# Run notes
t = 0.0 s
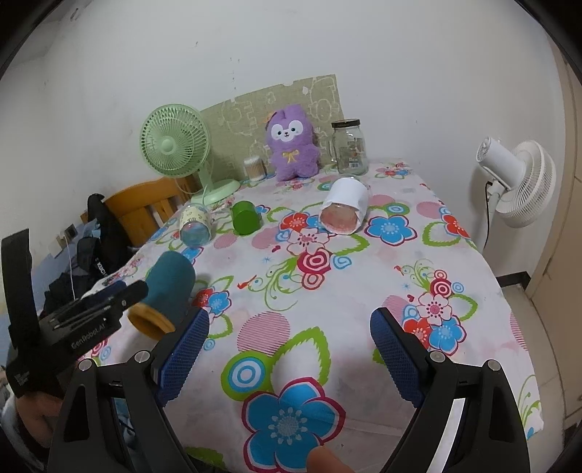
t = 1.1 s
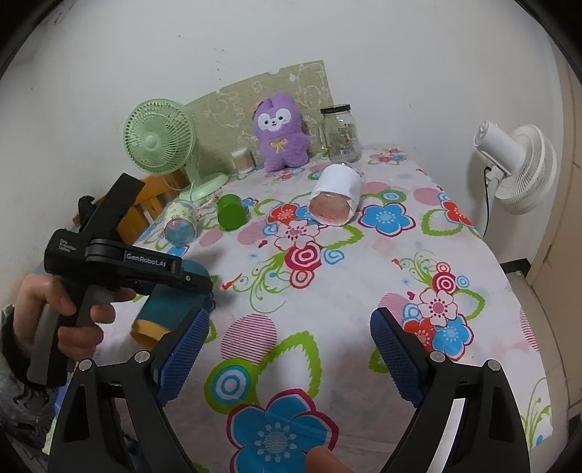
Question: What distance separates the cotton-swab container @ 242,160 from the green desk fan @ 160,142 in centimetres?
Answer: 25.8 centimeters

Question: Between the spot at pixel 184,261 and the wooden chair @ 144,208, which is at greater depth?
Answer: the wooden chair @ 144,208

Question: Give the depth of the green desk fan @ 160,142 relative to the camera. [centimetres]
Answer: 44.4 centimeters

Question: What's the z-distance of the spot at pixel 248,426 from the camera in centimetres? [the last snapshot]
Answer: 13.2 centimeters

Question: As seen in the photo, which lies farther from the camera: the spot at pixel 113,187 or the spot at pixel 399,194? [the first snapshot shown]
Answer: the spot at pixel 113,187

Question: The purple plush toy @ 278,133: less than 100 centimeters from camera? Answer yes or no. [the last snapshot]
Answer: yes

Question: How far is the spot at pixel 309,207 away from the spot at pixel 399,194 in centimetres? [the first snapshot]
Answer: 18.5 centimeters

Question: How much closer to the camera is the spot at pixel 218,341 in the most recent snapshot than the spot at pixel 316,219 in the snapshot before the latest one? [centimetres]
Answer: 18.3 centimeters

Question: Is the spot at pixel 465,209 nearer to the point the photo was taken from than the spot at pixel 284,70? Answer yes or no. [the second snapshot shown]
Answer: no

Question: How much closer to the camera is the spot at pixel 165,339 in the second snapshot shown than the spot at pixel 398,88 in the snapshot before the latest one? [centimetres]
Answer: 39.3 centimeters

